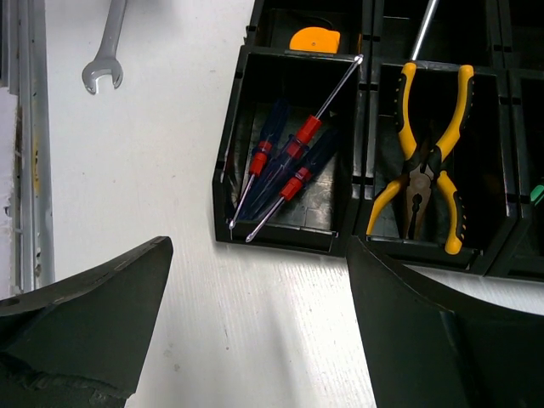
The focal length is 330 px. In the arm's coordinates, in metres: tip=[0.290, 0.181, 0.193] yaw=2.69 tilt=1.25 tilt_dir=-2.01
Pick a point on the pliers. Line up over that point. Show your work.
Pliers: at (422, 172)
Where the gripper would land: (267, 294)
Gap right in the picture ~ 0.140 m
Gap up in the picture ~ 0.103 m
Picture right, in the arm's axes = (cos(yaw), sin(yaw)) = (cos(2.69), sin(2.69)) = (-0.900, 0.436)
Picture up, in the arm's axes = (-sin(yaw), cos(yaw)) = (-0.436, -0.900)
Move = gap right * picture right + gap up * picture up = 0.140 * (-0.900, 0.436) + 0.103 * (-0.436, -0.900) = (-0.171, -0.032) m
Target = tip + move = (0.290, 0.181) + (-0.171, -0.032) = (0.119, 0.149) m
Distance to move = sqrt((-0.171)**2 + (-0.032)**2) = 0.174 m
Lined up already (within 0.02 m)? 0.174 >= 0.02, so no
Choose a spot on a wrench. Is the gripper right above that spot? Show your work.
Wrench: at (104, 64)
Where the gripper would land: (267, 294)
Gap right in the picture ~ -0.208 m
Gap up in the picture ~ 0.275 m
Picture right, in the arm's axes = (cos(yaw), sin(yaw)) = (cos(2.69), sin(2.69)) = (-0.900, 0.436)
Picture up, in the arm's axes = (-sin(yaw), cos(yaw)) = (-0.436, -0.900)
Move = gap right * picture right + gap up * picture up = -0.208 * (-0.900, 0.436) + 0.275 * (-0.436, -0.900) = (0.067, -0.338) m
Target = tip + move = (0.290, 0.181) + (0.067, -0.338) = (0.357, -0.157) m
Distance to move = sqrt(0.067**2 + (-0.338)**2) = 0.345 m
Lined up (within 0.02 m)? 0.345 >= 0.02, so no
